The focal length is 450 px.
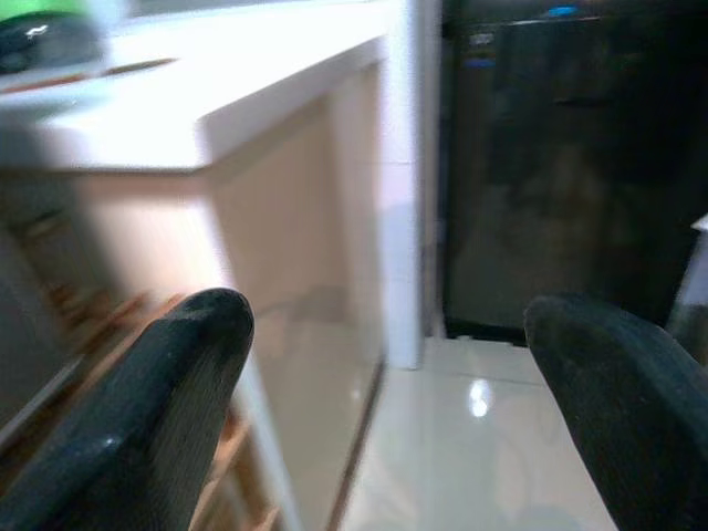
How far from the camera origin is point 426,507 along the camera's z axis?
2.724 ft

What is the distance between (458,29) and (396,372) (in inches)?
29.14

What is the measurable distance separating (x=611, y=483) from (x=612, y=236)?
3.520 feet

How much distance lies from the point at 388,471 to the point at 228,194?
0.69 m

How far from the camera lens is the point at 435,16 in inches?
33.53

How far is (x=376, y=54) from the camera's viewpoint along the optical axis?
0.77 m

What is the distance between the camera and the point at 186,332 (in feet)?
0.25

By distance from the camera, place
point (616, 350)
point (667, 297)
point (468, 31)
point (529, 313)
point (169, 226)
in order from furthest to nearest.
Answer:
point (667, 297) → point (468, 31) → point (169, 226) → point (529, 313) → point (616, 350)

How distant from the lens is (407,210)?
35.81 inches

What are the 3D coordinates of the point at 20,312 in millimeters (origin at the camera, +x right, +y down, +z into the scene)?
(-209, 29, 279)

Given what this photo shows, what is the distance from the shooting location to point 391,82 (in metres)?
0.80

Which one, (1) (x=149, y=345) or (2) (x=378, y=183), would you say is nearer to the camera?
(1) (x=149, y=345)

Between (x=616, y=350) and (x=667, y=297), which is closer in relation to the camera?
(x=616, y=350)

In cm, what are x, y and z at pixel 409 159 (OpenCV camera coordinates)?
(10.0, -20.1, 86.1)

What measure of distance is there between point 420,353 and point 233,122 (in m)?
0.83

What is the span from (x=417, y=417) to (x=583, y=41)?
0.81m

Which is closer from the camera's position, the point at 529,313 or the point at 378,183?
the point at 529,313

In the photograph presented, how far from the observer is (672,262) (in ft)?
3.30

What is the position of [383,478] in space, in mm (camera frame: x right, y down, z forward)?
(50, 413, 873)

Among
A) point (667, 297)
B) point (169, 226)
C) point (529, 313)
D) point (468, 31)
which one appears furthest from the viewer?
point (667, 297)

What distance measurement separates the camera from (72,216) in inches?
15.29

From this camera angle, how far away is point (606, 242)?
3.331ft

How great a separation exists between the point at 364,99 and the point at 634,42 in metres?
0.51
